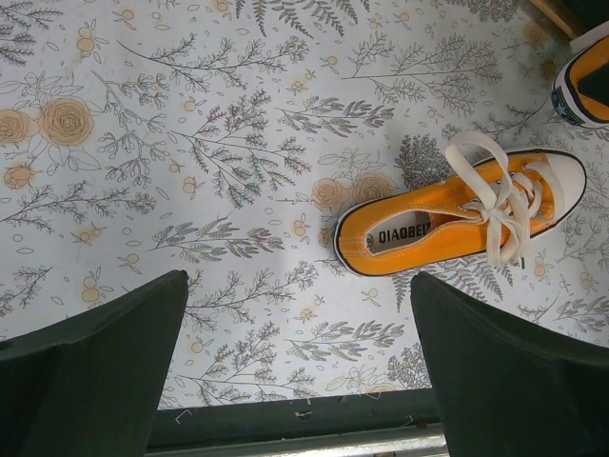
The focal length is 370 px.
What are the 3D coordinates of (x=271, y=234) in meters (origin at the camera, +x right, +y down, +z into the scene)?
(-0.030, 0.001, 0.321)

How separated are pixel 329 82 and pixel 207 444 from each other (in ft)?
1.11

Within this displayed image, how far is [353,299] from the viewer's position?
33.3 cm

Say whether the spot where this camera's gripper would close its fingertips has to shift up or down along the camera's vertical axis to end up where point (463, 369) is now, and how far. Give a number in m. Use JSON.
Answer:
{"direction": "down", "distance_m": 0.019}

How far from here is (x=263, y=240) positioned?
1.047ft

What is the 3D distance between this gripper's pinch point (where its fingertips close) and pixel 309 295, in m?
0.18

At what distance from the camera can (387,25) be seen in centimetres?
34.9

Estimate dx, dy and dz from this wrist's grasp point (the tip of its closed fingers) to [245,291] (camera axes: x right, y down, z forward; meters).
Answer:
(-0.049, 0.031, 0.165)

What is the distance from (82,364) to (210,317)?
235 mm

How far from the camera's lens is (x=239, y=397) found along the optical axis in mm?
311

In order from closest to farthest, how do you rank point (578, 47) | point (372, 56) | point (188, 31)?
1. point (188, 31)
2. point (372, 56)
3. point (578, 47)

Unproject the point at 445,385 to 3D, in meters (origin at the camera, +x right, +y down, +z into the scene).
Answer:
(0.043, 0.047, 0.114)

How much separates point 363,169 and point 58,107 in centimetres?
25.8

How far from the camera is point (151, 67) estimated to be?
1.005 feet

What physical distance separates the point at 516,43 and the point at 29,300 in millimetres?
504

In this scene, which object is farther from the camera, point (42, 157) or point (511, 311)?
point (511, 311)

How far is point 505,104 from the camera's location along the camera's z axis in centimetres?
37.1

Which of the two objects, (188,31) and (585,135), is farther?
(585,135)

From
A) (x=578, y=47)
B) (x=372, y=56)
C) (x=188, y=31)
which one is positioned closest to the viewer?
(x=188, y=31)

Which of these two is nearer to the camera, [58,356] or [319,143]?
[58,356]

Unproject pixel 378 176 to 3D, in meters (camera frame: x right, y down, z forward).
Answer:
(0.066, -0.053, 0.341)

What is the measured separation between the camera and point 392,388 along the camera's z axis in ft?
1.10

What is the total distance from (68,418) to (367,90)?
1.096ft

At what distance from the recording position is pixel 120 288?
0.30m

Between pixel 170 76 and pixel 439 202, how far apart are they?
244mm

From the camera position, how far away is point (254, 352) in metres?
0.31

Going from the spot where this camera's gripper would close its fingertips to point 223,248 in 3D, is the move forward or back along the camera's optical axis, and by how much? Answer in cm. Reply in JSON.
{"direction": "forward", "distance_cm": 16.3}
